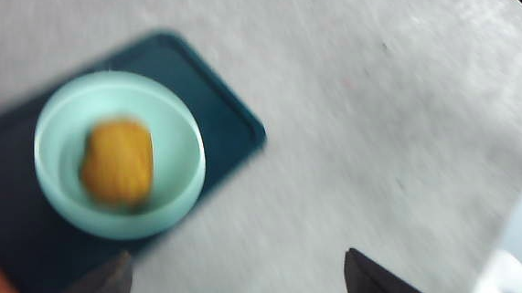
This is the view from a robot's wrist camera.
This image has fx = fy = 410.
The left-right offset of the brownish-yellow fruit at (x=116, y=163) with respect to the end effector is 9 centimetres to the left.
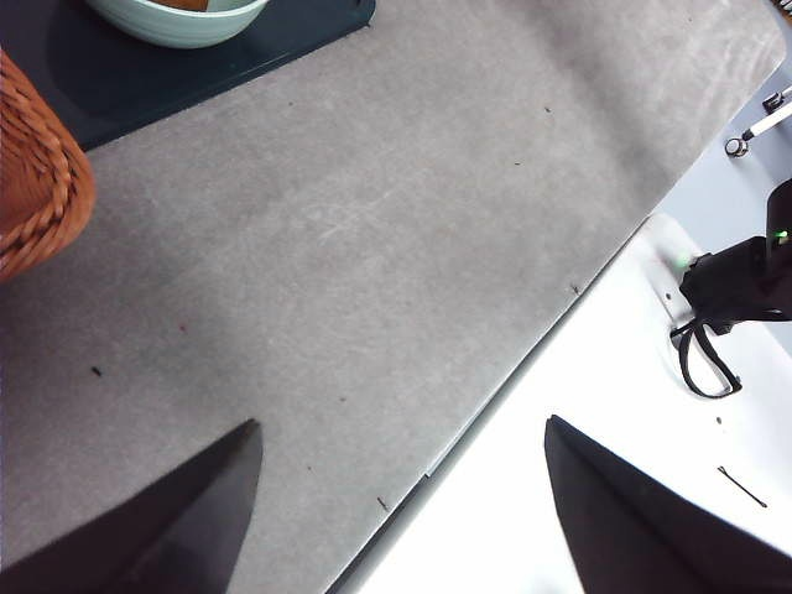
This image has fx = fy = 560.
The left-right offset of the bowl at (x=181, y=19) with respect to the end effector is 11 centimetres to the left.
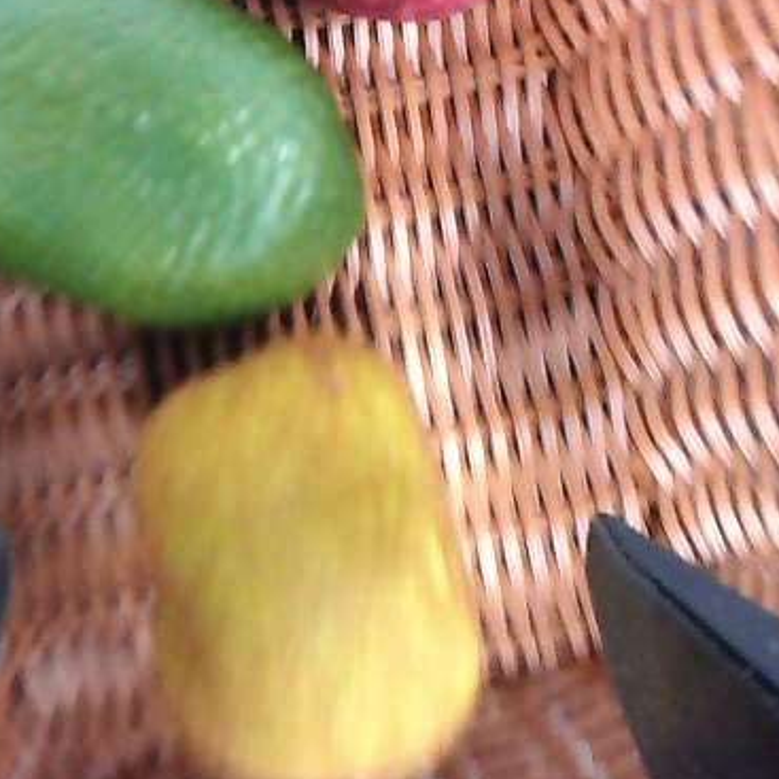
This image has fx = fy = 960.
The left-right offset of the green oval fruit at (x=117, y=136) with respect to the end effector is 3 centimetres to the left.
